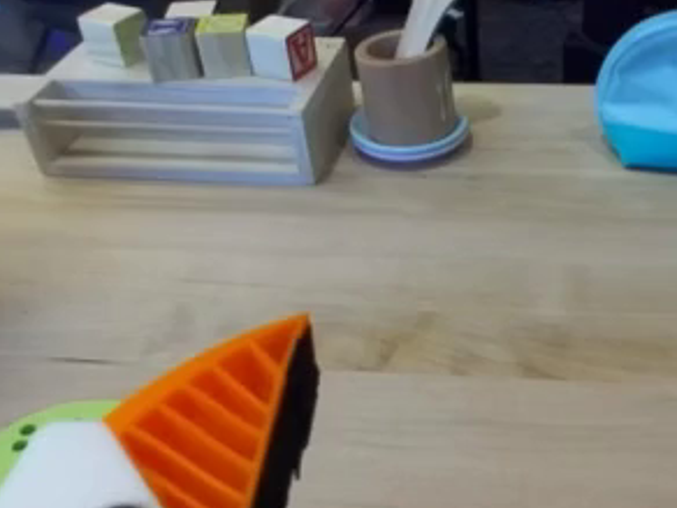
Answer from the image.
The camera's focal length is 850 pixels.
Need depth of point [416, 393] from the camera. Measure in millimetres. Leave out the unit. 392
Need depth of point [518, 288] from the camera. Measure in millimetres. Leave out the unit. 443
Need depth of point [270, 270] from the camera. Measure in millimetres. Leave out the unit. 485
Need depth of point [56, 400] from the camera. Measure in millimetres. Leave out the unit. 425
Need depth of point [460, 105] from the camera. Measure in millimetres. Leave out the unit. 618
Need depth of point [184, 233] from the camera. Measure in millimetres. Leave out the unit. 527
